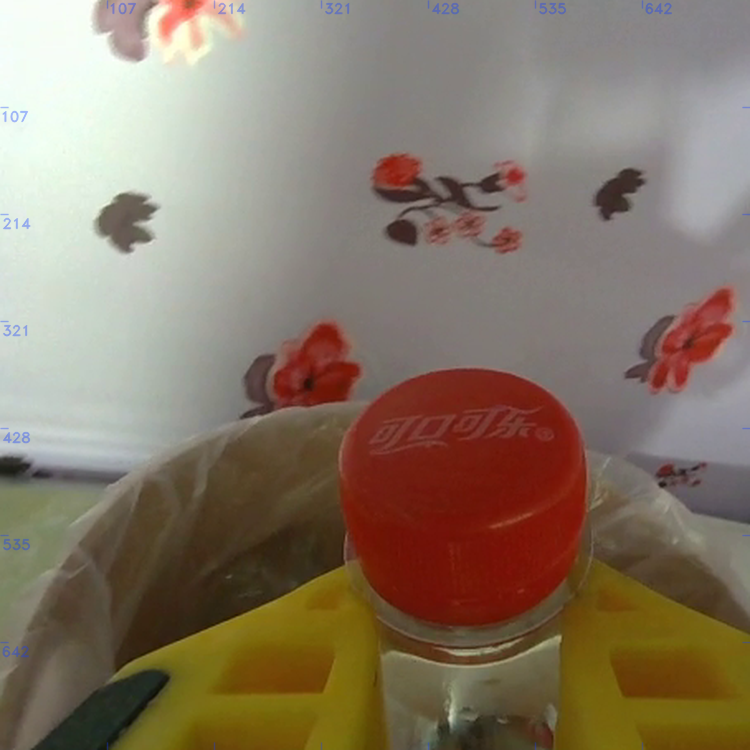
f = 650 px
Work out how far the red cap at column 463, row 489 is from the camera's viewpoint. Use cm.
6.9 cm
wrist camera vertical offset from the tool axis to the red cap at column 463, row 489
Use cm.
Up by 2.7 cm
